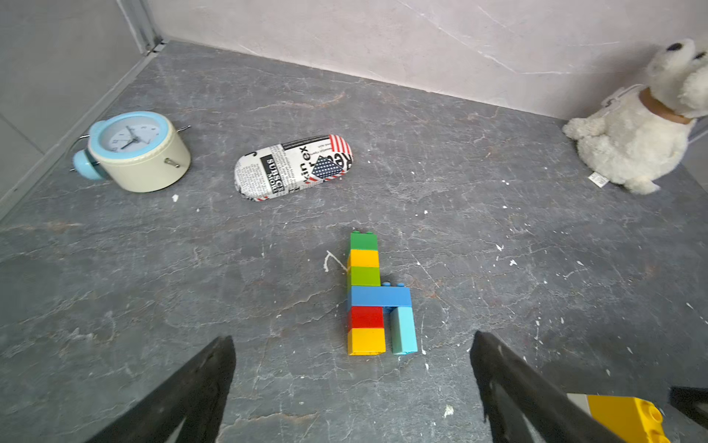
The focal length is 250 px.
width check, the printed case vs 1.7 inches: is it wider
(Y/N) Y
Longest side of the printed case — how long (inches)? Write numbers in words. six inches
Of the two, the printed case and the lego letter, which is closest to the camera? the lego letter
